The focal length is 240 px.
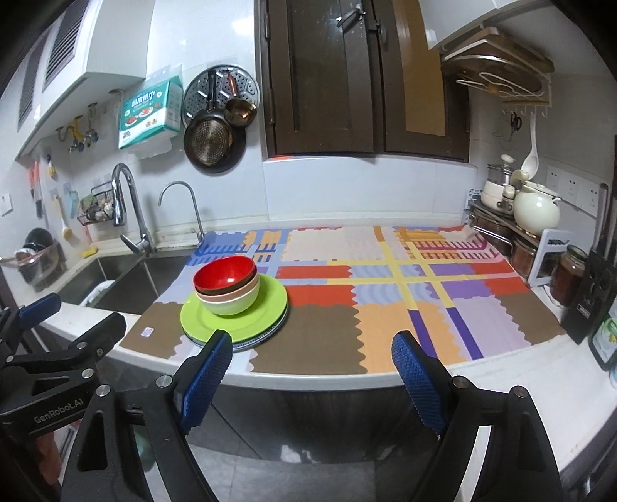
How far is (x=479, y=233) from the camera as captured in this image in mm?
607

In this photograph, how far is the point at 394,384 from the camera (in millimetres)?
303

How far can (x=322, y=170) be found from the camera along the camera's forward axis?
2.238 ft

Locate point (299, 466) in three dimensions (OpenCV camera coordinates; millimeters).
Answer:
(-48, 784, 683)

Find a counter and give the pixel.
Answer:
(521, 371)

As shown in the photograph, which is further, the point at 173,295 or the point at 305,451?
the point at 305,451

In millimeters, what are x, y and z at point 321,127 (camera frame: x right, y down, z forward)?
(29, -432, 652)

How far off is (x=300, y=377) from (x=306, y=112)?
72.0 centimetres

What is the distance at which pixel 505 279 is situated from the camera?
454 millimetres

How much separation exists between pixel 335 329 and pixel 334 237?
0.372m

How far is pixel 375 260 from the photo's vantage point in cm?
57.9

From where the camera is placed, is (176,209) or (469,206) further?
(176,209)

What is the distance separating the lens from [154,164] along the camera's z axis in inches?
26.08

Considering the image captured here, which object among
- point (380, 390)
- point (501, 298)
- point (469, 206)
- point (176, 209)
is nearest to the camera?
point (380, 390)

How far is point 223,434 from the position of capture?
0.549 m

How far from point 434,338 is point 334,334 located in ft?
0.550

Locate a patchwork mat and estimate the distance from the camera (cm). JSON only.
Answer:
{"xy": [386, 278], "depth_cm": 50.4}

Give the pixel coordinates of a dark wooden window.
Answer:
[347, 77]

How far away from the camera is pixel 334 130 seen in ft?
2.020

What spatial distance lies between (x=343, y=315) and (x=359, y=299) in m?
0.056
